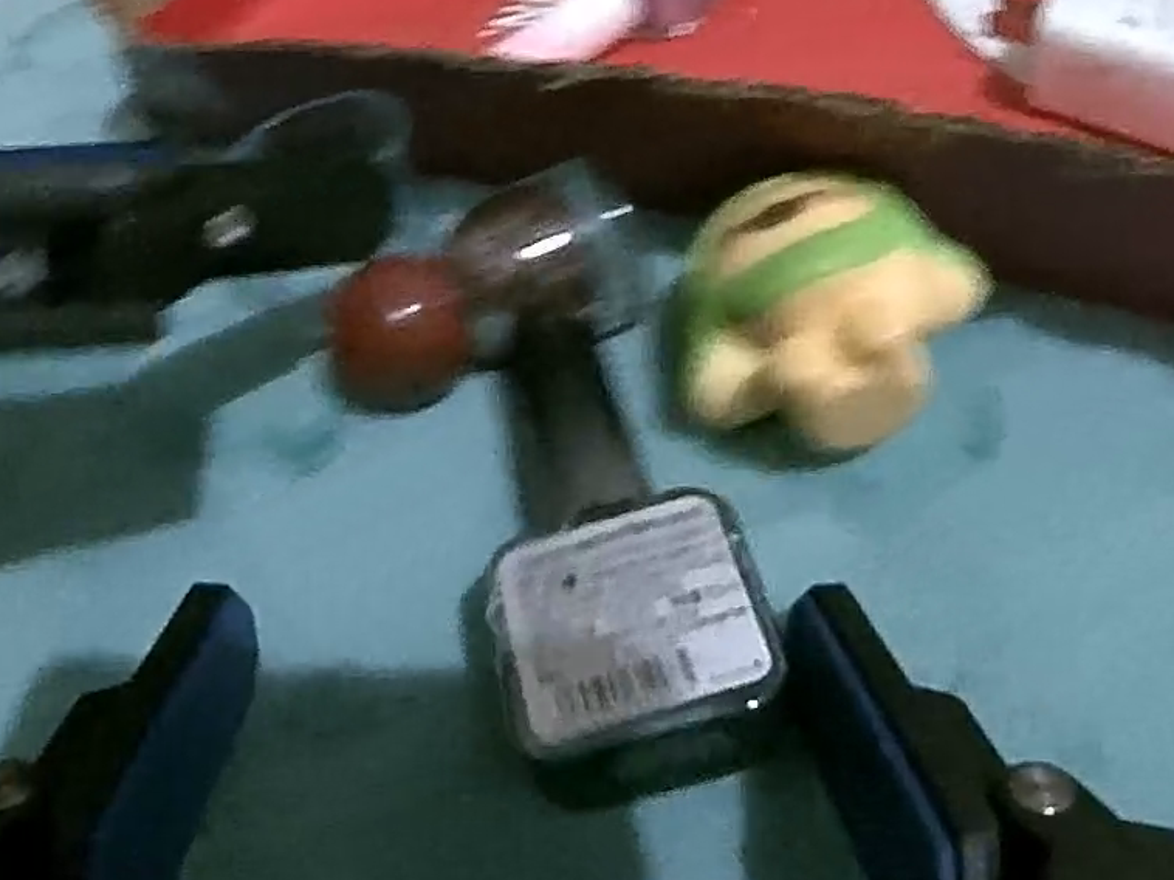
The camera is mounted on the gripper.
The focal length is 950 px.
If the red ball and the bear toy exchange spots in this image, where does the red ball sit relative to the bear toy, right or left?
right
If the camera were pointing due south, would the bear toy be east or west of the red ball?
west
